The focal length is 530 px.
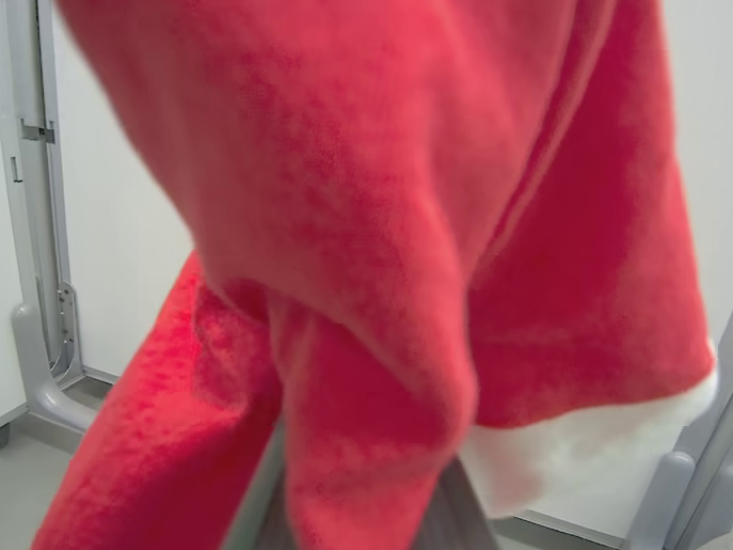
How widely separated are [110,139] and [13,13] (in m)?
0.194

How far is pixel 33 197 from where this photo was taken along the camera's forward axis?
31.12 inches

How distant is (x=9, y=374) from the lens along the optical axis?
2.495 feet

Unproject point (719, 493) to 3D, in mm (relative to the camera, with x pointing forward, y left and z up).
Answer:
(650, -440, -273)

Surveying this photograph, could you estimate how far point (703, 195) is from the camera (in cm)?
57.8

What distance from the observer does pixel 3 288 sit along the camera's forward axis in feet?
2.376

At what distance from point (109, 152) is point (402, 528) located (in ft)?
2.766

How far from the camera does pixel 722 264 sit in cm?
59.2

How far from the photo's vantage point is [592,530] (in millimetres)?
723

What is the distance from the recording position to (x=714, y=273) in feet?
1.957

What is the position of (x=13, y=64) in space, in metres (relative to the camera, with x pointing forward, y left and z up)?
(0.704, 0.492, 0.294)

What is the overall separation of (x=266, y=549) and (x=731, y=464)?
2.531 ft

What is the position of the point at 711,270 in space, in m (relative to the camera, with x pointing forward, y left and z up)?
(0.597, -0.385, 0.004)

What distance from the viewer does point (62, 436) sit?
83.9cm

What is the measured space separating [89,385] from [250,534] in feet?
3.395

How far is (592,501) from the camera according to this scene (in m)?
0.711
